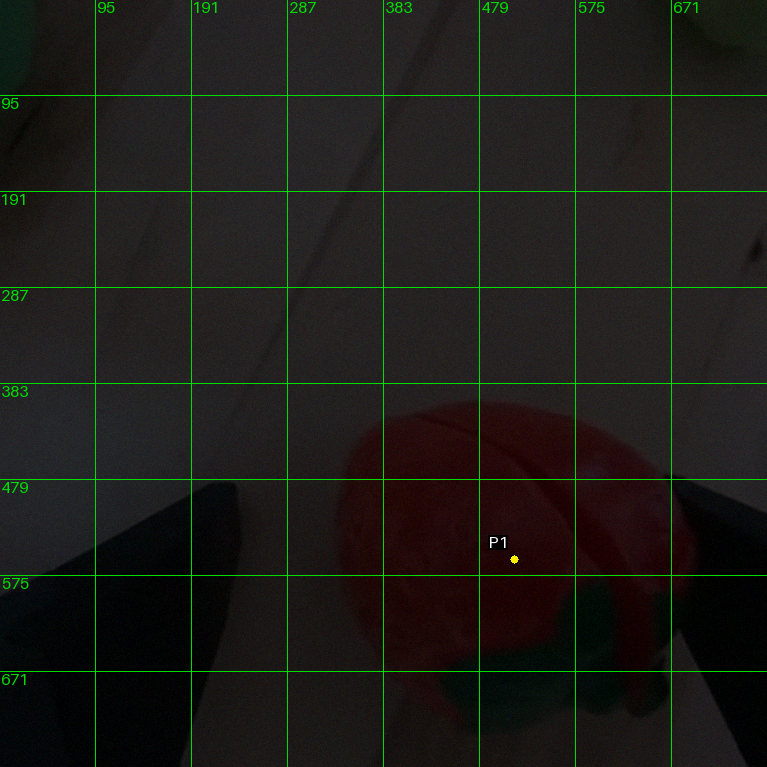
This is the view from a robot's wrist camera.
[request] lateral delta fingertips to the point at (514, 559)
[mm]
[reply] 6 mm to the right
